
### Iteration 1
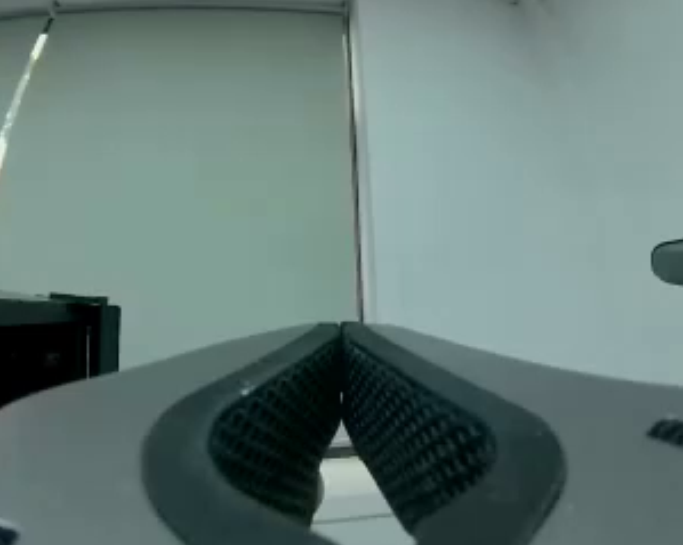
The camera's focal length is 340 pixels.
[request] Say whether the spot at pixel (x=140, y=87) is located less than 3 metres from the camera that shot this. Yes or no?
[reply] Yes.
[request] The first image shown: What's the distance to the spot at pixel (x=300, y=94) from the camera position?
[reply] 1.53 metres.

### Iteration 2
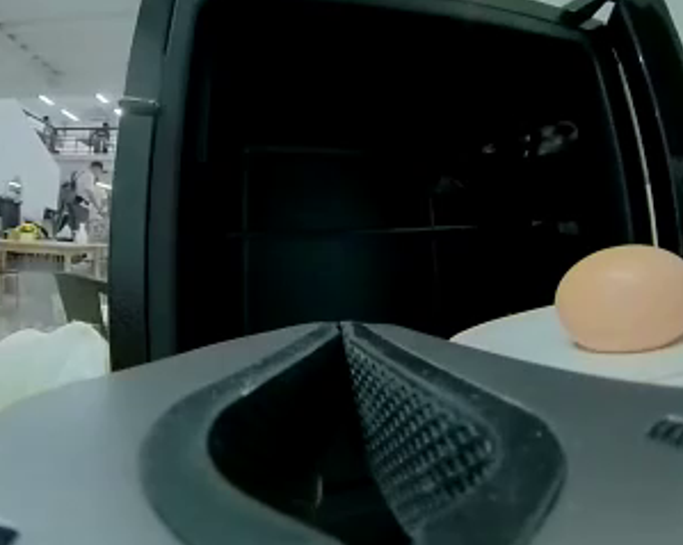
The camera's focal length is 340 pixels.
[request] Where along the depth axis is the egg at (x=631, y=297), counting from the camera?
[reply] 0.14 metres.
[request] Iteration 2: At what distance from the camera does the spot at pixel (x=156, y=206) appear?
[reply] 0.17 metres.
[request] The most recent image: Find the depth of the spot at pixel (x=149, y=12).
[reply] 0.16 metres.
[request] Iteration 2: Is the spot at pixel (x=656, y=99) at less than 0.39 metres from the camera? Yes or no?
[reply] Yes.
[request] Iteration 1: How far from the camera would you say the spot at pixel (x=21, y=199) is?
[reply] 1.30 metres.
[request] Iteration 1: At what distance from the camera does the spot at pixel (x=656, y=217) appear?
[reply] 1.20 metres.
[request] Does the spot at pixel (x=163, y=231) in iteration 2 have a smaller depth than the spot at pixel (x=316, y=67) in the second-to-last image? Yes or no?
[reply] Yes.
